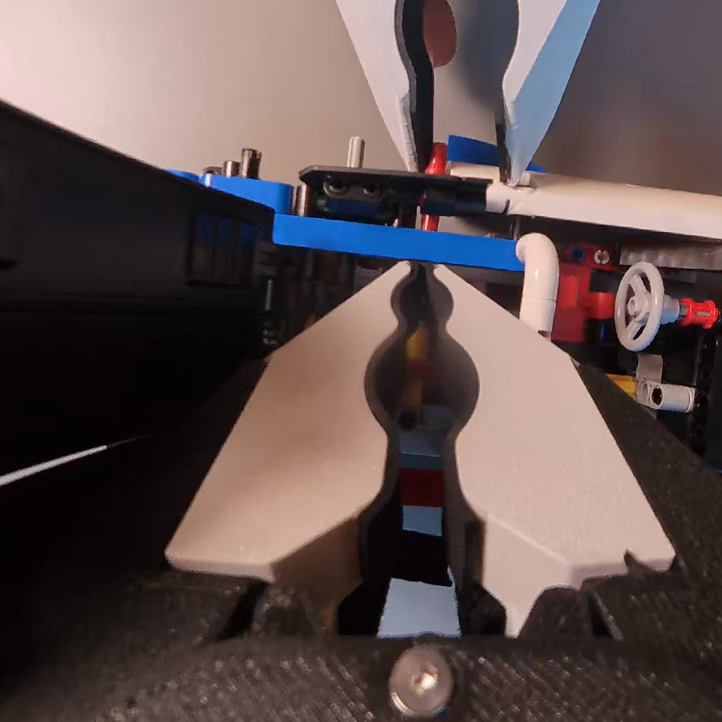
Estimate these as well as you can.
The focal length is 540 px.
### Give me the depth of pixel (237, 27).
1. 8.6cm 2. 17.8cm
2

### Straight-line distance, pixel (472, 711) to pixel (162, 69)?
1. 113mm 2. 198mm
2

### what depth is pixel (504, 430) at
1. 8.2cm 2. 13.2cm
1

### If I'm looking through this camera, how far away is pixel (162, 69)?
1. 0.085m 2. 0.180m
2

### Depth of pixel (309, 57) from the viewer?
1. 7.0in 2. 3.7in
1

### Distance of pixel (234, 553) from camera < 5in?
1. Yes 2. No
1

